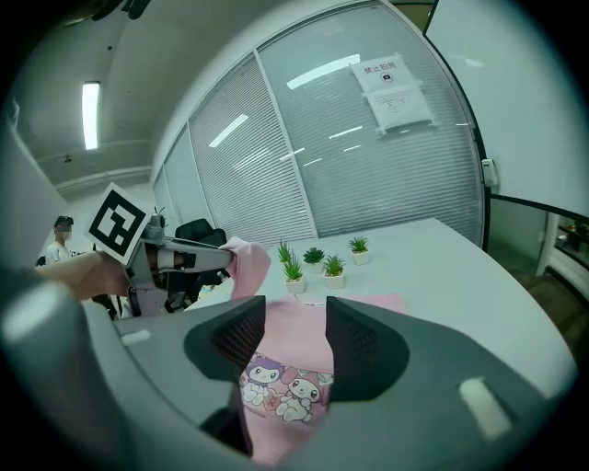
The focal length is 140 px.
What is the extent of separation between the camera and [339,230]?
0.853 metres

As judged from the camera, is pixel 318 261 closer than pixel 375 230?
Yes

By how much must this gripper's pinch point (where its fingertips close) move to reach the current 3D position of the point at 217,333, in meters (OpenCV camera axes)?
(-0.027, -0.007, -0.057)

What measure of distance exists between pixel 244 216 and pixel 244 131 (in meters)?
0.700

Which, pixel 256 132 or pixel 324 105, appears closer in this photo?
pixel 324 105

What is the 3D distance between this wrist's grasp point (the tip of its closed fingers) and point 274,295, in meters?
0.351

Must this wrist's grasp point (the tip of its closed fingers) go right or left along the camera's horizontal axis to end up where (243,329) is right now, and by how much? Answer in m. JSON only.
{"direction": "left", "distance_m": 0.023}

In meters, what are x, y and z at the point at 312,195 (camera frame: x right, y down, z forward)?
(0.114, -0.224, 0.858)

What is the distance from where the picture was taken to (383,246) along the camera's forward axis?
0.486 metres

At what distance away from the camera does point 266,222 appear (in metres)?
1.077

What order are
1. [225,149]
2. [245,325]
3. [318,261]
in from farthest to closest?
[225,149]
[318,261]
[245,325]

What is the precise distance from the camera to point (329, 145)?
2.362 feet

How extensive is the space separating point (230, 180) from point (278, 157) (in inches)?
20.33

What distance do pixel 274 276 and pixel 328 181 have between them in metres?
0.605

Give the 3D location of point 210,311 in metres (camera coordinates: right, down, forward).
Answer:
(-0.045, 0.043, 0.062)

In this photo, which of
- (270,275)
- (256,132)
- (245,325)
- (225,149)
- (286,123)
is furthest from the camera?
(225,149)

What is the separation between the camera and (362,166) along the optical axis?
682 mm

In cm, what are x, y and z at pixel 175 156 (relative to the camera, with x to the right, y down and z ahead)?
(-169.2, -105.5, 148.0)

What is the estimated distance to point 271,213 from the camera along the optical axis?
102.9cm

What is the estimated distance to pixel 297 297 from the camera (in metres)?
0.376

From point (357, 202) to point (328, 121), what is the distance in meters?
0.504

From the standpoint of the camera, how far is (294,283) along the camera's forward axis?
38.4cm

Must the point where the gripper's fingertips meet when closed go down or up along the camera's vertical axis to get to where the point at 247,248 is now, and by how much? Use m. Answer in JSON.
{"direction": "up", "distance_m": 0.024}

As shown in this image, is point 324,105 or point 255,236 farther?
point 255,236

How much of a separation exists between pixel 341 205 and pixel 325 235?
0.226 m

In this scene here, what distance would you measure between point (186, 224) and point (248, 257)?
1.228 m

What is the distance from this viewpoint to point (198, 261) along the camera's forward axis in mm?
159
